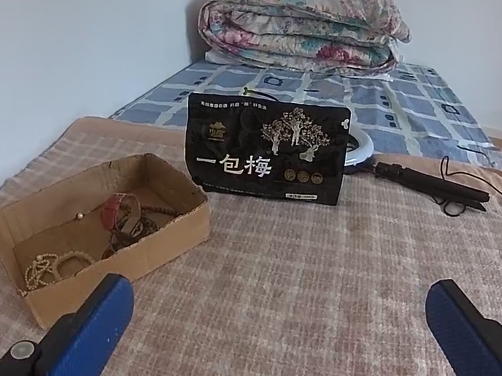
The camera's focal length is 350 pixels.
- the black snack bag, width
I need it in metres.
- 0.145 meters
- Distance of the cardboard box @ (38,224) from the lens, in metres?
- 0.409 meters
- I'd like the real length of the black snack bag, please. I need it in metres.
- 0.236 meters
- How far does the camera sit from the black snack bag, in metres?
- 0.517 meters
